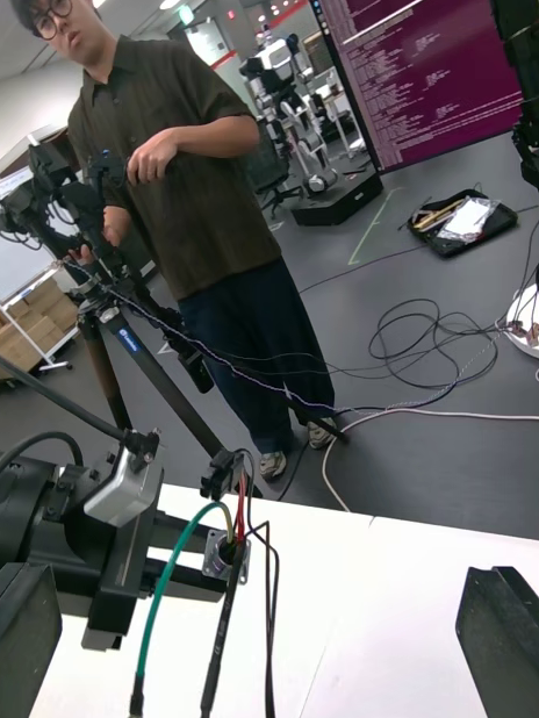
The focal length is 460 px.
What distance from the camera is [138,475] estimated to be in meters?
0.248

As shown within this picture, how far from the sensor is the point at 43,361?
187.77 inches

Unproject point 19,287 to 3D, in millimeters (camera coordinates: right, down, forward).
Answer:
(-2414, -691, 4350)

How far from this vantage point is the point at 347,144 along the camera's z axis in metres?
4.427

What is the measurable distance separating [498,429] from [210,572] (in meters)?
1.447

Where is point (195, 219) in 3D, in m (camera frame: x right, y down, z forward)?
(-0.219, -0.416, 1.351)

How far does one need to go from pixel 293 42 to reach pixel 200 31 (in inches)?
74.23

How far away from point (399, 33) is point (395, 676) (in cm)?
156.3

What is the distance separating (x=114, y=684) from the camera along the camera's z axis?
567 millimetres

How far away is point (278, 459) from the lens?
186.0 centimetres

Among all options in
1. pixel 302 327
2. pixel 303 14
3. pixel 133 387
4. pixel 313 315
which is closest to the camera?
pixel 302 327

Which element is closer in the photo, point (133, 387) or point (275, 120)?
point (133, 387)

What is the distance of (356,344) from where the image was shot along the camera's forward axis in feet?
7.636

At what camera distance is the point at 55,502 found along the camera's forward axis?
0.914ft

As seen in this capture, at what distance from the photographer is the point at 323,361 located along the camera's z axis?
177.2 centimetres

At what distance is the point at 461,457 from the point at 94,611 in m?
1.446

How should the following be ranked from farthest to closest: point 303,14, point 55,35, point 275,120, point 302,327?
point 303,14, point 275,120, point 302,327, point 55,35

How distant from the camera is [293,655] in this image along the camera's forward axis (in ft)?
1.607

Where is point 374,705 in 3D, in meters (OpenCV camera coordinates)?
(0.097, 0.320, 0.417)

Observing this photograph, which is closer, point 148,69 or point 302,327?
point 148,69

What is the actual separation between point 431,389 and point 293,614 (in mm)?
1433

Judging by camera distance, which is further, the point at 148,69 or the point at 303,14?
the point at 303,14

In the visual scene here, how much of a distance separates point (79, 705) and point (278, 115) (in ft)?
13.573
